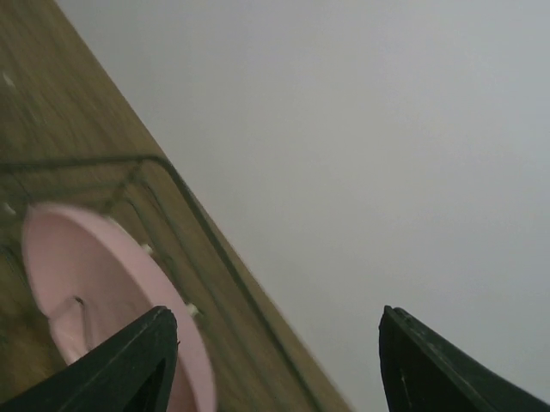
To grasp the pink plate at 64,253, the jaws have to slide left.
The pink plate at 64,253 lies ahead of the gripper tips, along the gripper axis, by 130mm.
